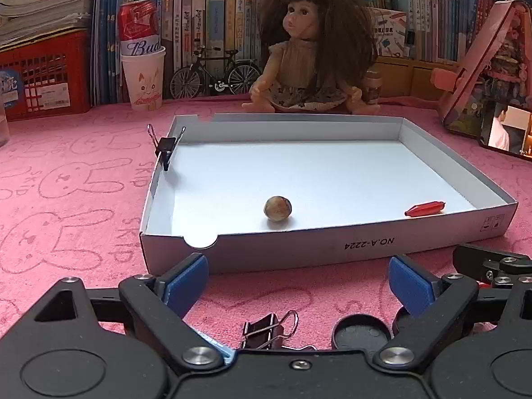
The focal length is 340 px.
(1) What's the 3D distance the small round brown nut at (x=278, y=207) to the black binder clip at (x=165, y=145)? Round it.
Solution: roughly 13 centimetres
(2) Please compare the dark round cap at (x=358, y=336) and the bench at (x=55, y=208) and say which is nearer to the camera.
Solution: the dark round cap
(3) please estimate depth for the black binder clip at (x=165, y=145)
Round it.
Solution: roughly 29 centimetres
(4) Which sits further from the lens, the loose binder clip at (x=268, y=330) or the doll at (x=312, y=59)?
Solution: the doll
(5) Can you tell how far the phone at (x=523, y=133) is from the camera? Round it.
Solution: roughly 45 centimetres
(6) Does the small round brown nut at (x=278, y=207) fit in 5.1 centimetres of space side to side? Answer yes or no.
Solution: yes
